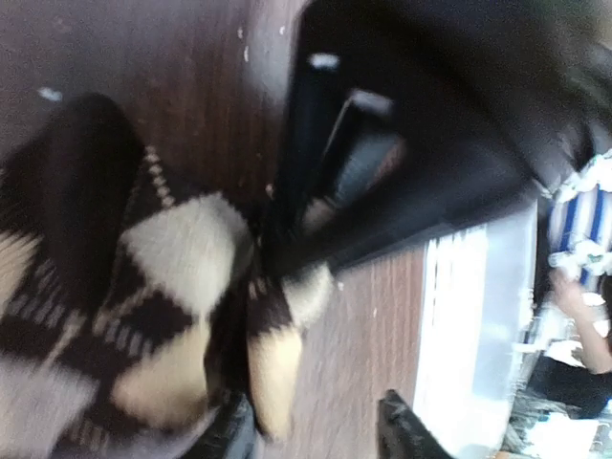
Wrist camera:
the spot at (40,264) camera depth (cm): 6.2
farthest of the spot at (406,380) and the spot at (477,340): spot at (477,340)
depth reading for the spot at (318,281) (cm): 9.6
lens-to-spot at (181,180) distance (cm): 9.0
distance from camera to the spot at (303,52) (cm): 7.1
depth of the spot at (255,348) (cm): 8.8
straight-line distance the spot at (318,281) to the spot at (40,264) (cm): 8.0
